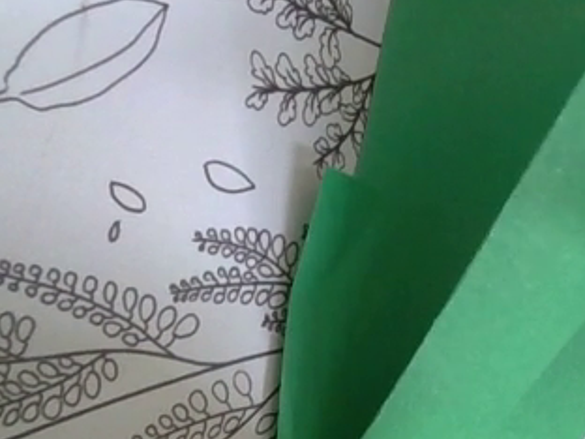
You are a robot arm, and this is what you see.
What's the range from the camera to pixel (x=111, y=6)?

3.2 inches

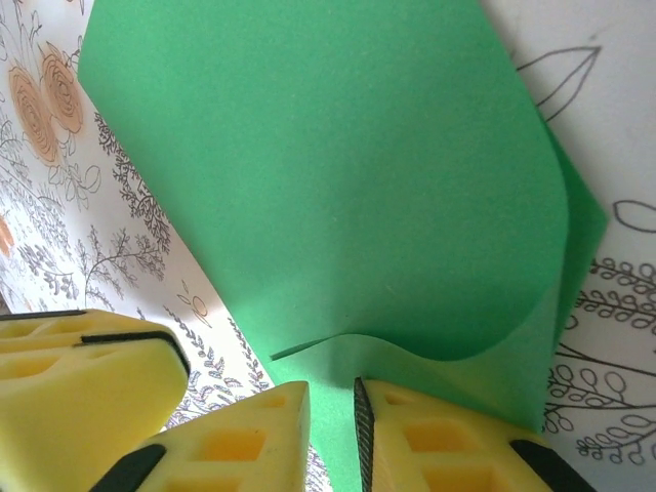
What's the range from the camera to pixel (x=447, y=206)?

2.4 inches

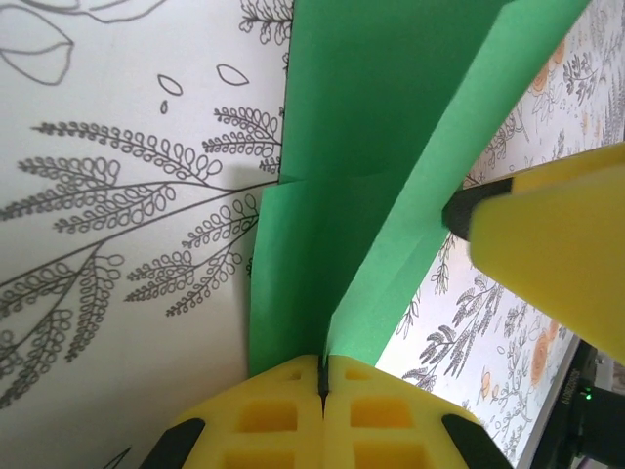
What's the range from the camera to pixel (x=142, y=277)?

2.6 inches

